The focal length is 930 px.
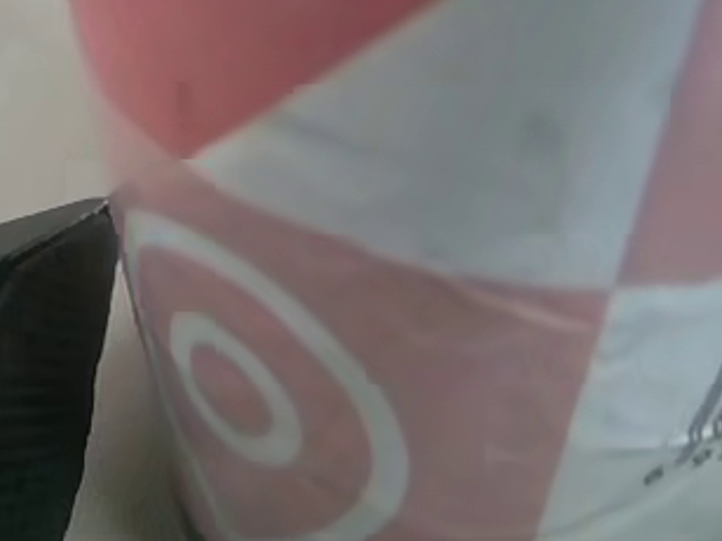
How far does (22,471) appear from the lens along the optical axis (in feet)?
0.238

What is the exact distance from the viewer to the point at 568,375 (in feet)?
0.173

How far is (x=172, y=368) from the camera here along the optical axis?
63mm

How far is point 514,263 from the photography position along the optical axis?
0.049 m

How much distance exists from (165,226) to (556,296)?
0.024 metres

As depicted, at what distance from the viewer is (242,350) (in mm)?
58

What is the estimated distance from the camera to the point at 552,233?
48mm

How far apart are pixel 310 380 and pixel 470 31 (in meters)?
0.025

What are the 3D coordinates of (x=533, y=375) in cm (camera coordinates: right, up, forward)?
(1.0, -0.6, 5.3)

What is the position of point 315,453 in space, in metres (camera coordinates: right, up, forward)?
(-0.003, -0.012, 0.060)

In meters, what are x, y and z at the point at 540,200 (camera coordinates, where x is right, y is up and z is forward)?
(0.009, 0.004, 0.047)

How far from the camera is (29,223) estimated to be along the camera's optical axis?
82 millimetres

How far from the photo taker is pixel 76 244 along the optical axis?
0.268 ft

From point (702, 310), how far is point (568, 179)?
0.47 inches

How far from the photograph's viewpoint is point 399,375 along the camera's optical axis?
0.178ft
